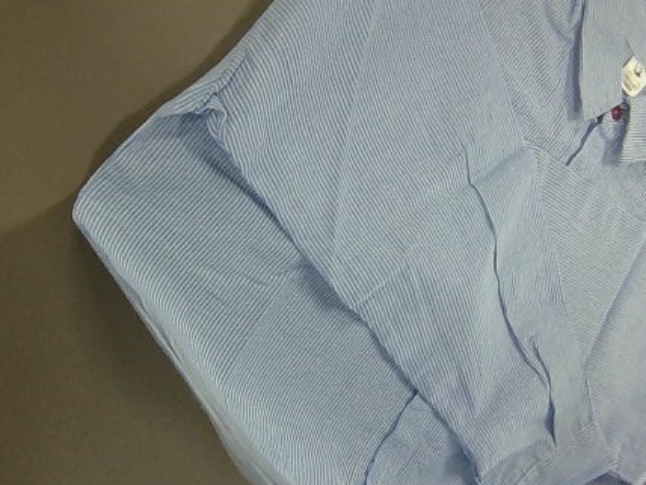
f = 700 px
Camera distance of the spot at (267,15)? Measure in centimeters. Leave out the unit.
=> 39.8
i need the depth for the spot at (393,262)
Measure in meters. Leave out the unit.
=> 0.466
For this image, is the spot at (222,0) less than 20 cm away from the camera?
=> No
